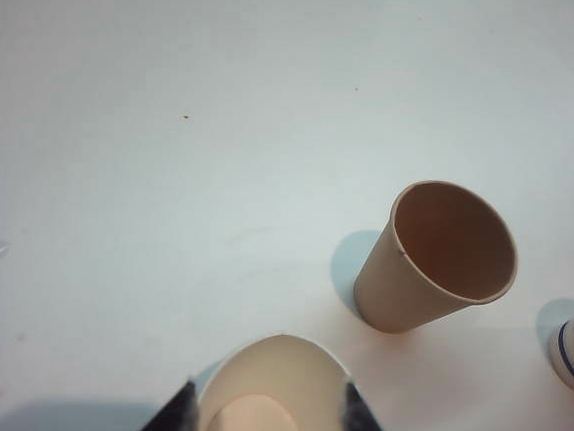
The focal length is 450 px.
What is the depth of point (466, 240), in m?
0.28
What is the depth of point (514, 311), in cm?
34.7
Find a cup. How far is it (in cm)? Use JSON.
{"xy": [442, 257], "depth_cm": 30.1}
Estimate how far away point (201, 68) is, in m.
0.39
